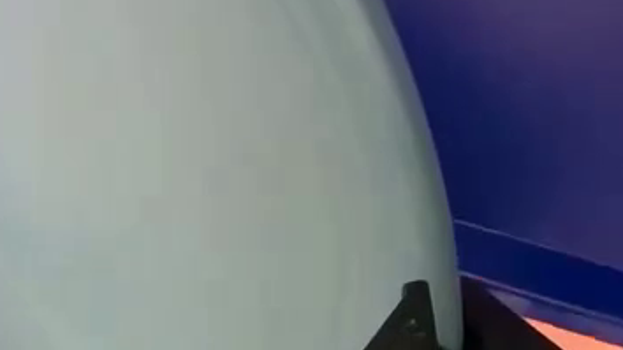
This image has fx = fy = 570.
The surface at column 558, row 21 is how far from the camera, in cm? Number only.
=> 18.9
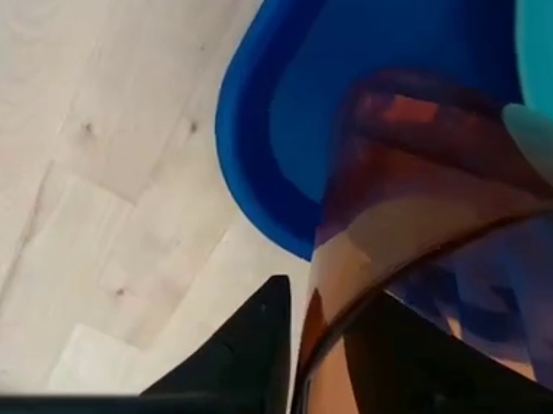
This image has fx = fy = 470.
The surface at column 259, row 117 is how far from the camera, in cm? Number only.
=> 20.7
